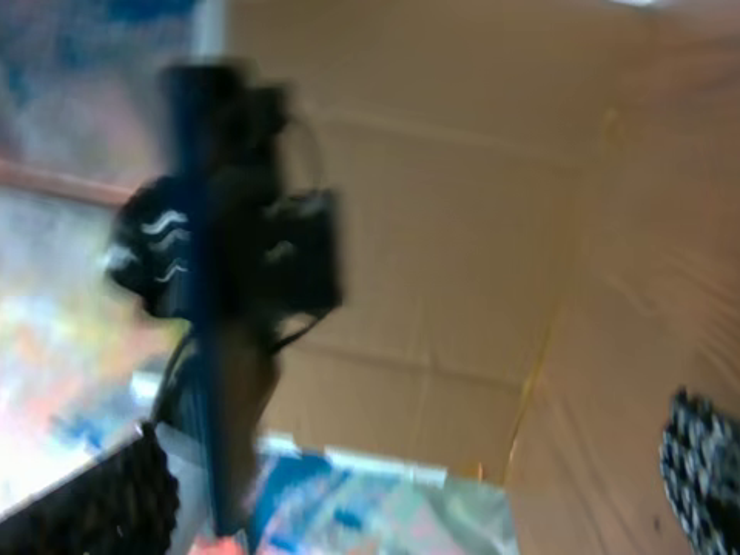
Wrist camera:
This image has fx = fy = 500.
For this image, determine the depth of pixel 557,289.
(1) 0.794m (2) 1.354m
(1) 0.794m
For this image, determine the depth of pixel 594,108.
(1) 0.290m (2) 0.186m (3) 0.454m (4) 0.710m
(4) 0.710m
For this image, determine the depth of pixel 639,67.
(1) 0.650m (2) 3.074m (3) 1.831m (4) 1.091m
(1) 0.650m
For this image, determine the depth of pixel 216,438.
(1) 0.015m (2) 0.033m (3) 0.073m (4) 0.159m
(4) 0.159m
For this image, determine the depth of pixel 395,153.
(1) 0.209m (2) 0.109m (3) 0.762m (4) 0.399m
(3) 0.762m
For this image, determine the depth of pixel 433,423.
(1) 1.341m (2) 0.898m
(2) 0.898m
